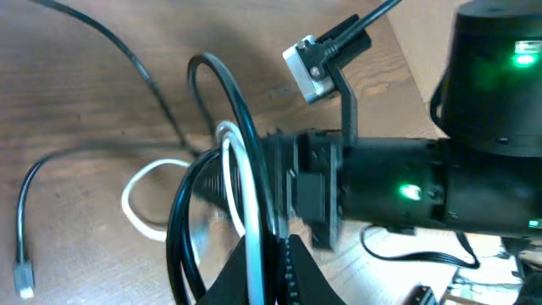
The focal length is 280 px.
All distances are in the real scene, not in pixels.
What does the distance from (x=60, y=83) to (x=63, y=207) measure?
4.72 inches

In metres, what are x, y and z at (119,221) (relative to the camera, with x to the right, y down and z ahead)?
(-0.149, 0.067, 0.266)

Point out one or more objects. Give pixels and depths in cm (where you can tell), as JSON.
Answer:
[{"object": "white cable", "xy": [246, 181]}, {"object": "small plug", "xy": [24, 275], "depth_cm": 21.7}]

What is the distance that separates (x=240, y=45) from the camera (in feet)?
1.360

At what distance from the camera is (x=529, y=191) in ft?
0.428

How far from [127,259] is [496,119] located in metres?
0.300

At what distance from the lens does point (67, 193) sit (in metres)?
0.247

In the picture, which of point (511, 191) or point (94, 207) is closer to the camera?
point (511, 191)

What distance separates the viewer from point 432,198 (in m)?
0.144

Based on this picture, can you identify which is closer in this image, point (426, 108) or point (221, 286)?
point (221, 286)

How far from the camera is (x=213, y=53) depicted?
382 mm

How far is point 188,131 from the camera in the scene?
0.331 meters

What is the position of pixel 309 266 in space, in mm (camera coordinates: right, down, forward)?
(9, 29, 70)

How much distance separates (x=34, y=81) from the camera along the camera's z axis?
9.96 inches

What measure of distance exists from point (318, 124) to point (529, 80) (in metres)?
0.370

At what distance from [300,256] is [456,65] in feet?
0.367

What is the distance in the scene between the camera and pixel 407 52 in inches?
29.92

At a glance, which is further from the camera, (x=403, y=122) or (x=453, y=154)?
(x=403, y=122)
